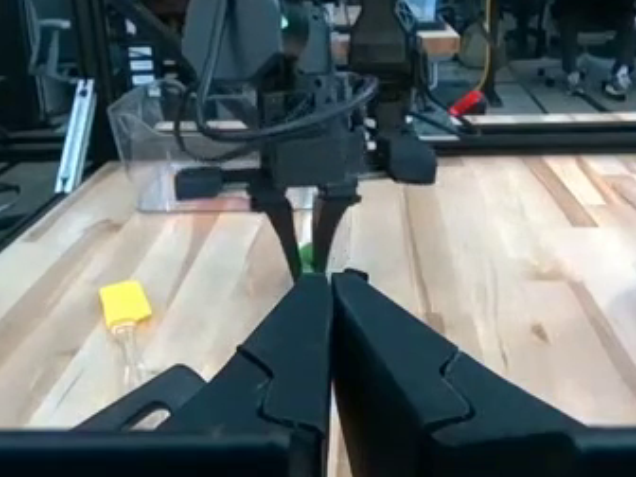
1. What is the depth value of the point at x=563, y=61?
459.1cm
2. The point at x=141, y=284 is it farther from camera than the point at x=21, y=48?
no
3. Find the real distance, not the image one, between the point at x=190, y=281 and the point at x=256, y=186.
11.6cm
